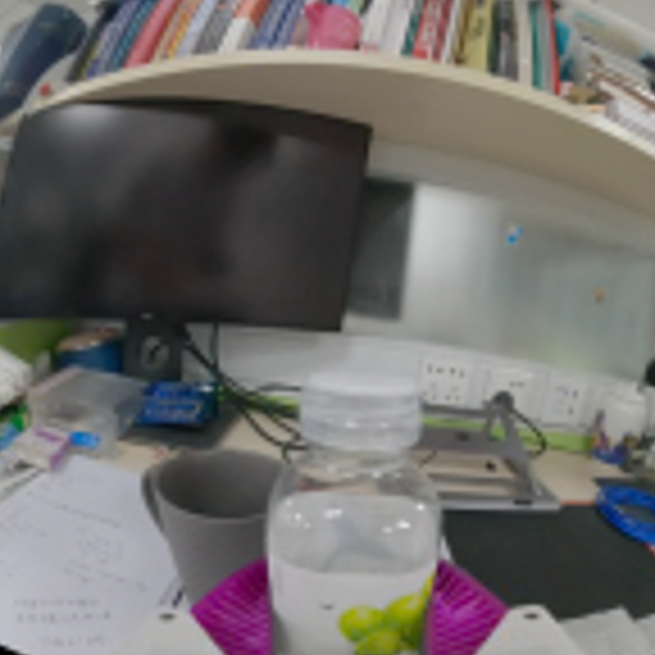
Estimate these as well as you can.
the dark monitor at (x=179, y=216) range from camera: 49.8 cm.
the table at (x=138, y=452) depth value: 43.9 cm.
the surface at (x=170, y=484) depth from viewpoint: 21.6 cm.
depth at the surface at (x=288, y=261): 54.6 cm.
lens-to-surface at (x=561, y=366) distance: 62.1 cm.
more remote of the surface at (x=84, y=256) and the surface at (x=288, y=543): The surface at (x=84, y=256).
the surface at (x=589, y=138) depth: 38.0 cm.
